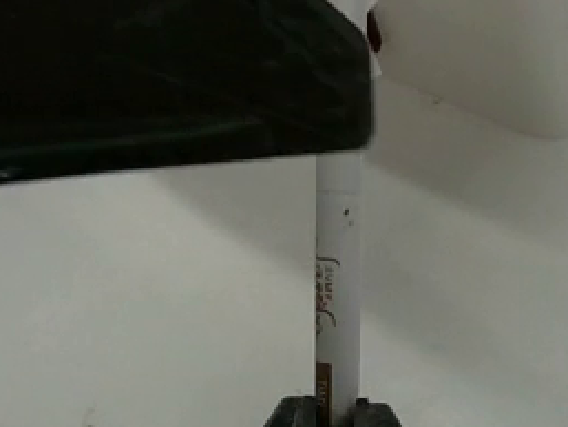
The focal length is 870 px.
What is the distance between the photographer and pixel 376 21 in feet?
1.678

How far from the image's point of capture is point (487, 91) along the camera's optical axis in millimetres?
482

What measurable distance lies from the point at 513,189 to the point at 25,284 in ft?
1.009

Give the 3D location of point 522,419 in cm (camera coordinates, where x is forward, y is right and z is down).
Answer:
(38.5, 10.9, 9.3)

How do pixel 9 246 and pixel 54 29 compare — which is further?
pixel 9 246

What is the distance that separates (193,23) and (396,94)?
1.521ft

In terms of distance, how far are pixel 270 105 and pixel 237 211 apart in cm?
44.1

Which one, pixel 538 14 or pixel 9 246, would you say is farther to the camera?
pixel 9 246

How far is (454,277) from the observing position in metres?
0.445

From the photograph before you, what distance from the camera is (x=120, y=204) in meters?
0.571

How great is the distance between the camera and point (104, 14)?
88 mm

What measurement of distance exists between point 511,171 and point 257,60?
0.404m

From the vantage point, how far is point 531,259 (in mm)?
435

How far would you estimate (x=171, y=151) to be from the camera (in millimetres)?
90

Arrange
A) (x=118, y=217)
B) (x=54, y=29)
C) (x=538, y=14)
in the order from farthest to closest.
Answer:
(x=118, y=217)
(x=538, y=14)
(x=54, y=29)

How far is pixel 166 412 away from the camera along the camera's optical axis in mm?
459

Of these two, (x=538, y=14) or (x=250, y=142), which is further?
(x=538, y=14)

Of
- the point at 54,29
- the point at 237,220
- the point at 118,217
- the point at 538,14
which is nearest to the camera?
the point at 54,29

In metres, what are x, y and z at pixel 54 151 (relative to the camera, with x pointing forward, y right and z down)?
(0.088, -0.023, -0.006)

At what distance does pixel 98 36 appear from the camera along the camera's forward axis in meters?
0.088

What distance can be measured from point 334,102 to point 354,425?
0.195ft

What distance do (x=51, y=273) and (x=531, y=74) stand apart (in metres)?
0.313

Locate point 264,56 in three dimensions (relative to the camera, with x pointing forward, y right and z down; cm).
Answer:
(9.0, -0.2, -1.6)
